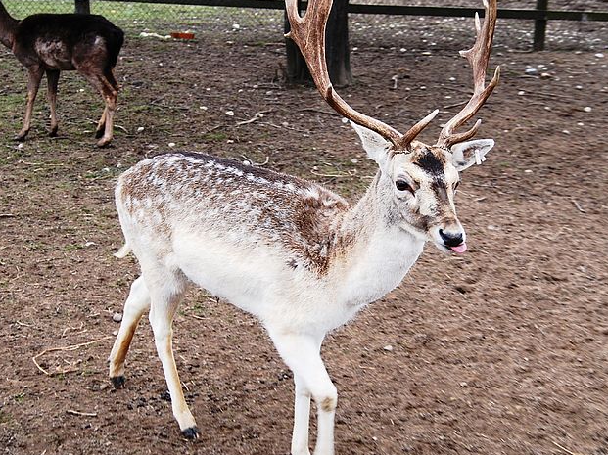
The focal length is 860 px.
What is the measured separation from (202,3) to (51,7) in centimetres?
353

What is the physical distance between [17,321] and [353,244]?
2.38 meters

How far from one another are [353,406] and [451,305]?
1234 mm

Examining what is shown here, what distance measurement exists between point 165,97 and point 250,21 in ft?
13.4

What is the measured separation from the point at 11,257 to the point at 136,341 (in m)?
1.41

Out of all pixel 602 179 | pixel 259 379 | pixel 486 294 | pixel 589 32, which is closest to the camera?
pixel 259 379

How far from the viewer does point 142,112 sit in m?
8.54

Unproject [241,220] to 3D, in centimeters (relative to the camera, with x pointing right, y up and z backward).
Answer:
(-27, 3, -373)

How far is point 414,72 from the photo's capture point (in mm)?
9654

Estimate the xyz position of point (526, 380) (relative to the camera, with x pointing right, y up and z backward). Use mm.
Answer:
(1159, -797, -4456)

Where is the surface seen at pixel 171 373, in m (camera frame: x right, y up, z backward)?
(-0.61, -0.68, -4.05)

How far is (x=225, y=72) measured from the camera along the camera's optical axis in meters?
9.71

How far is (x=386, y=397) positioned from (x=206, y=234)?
1.33m

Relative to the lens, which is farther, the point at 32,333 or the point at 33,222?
the point at 33,222

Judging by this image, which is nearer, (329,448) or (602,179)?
(329,448)

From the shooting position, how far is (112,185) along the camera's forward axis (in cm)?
693

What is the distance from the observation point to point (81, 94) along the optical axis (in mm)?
9122

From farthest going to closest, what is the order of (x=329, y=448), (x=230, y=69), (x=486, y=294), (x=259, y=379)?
(x=230, y=69), (x=486, y=294), (x=259, y=379), (x=329, y=448)

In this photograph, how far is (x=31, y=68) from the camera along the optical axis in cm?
807

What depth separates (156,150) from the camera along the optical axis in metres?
7.59

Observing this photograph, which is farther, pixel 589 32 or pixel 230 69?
pixel 589 32

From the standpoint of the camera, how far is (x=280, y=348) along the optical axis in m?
3.58

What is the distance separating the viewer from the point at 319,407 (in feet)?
11.6
